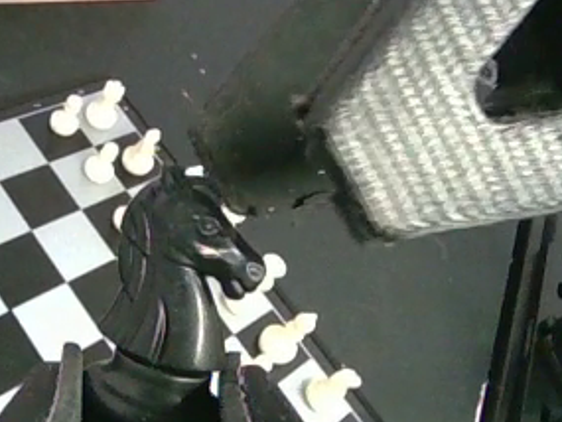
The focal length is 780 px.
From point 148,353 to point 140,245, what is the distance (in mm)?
11

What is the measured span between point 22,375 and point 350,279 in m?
0.22

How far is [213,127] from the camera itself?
4.12 inches

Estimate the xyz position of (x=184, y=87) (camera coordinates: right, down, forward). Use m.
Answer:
(-0.064, -0.081, 0.505)

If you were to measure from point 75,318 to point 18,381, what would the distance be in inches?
1.64

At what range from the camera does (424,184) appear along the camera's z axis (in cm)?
7.3

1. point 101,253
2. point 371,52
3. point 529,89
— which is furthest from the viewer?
point 101,253

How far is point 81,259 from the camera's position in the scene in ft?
1.22

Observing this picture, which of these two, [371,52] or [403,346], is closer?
[371,52]

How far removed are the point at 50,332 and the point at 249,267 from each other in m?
0.28

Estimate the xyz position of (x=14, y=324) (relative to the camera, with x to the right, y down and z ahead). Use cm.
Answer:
(-11.7, 5.1, 33.4)

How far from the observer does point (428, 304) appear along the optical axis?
19.87 inches

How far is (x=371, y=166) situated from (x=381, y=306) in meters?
0.42

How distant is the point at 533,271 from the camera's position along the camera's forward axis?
573 millimetres

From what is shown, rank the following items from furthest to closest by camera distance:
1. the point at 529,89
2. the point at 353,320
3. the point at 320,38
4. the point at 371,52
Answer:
1. the point at 353,320
2. the point at 529,89
3. the point at 320,38
4. the point at 371,52

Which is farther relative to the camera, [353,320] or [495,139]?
[353,320]

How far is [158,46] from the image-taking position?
1.693 feet

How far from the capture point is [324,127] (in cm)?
7.0

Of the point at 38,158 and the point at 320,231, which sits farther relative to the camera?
the point at 320,231

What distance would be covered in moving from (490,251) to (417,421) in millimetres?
166

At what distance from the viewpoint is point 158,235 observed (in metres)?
0.08

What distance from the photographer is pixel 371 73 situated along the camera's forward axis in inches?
2.77

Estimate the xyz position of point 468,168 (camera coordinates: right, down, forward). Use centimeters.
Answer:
(1.7, -0.4, 7.4)
